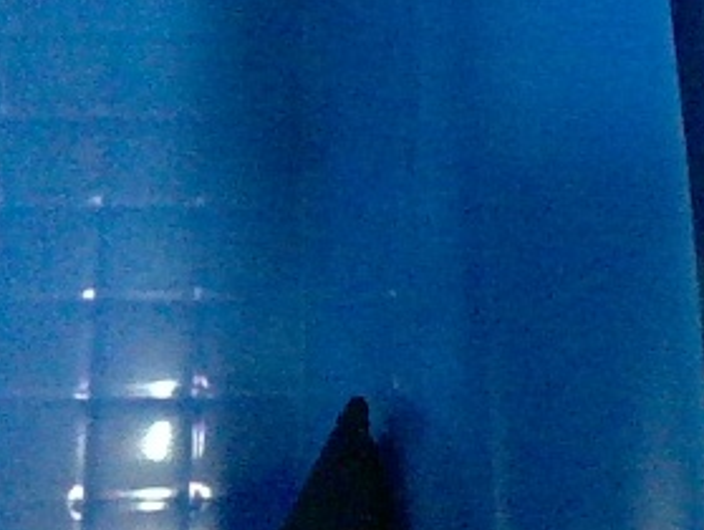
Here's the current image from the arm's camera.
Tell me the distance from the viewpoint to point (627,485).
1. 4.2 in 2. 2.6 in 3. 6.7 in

2

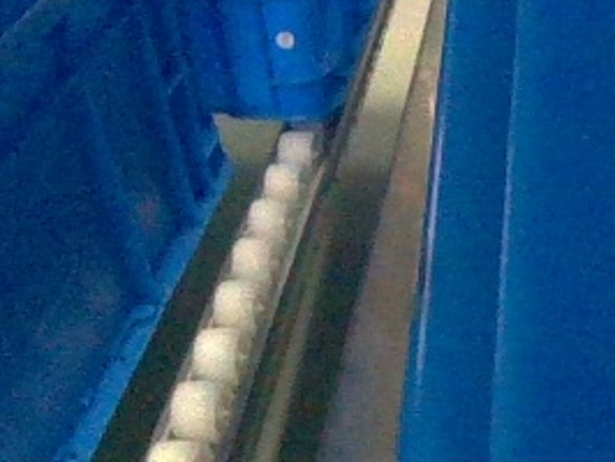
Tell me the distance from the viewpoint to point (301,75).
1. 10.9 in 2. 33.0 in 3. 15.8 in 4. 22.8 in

4

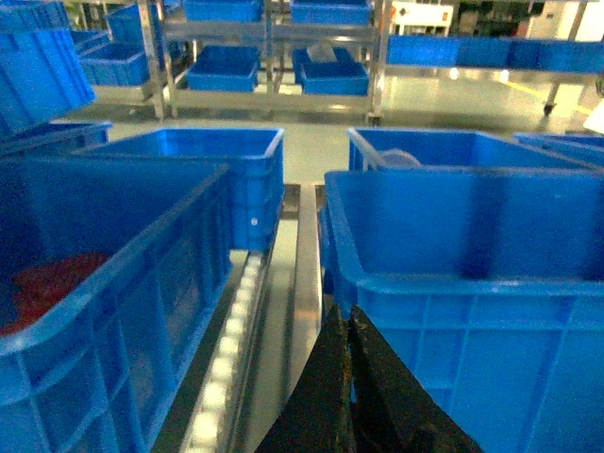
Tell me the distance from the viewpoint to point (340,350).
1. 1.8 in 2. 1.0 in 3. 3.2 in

3

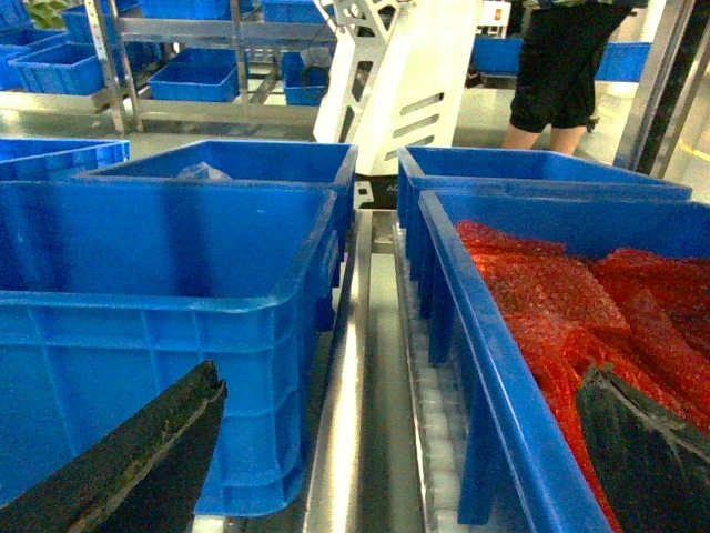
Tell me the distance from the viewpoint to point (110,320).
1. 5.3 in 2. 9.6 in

2

